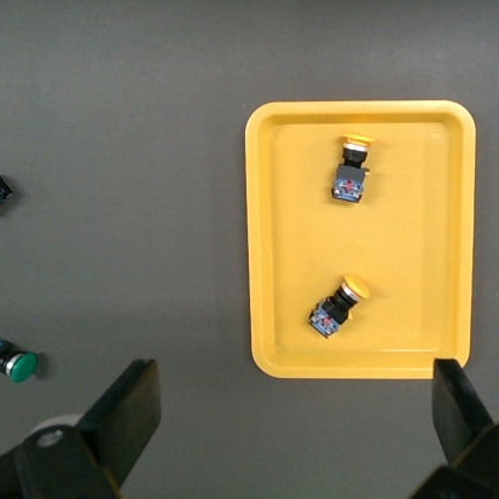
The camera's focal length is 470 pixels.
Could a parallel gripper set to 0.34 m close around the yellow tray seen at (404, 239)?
Yes.

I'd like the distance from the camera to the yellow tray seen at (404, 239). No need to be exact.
Around 58 cm.

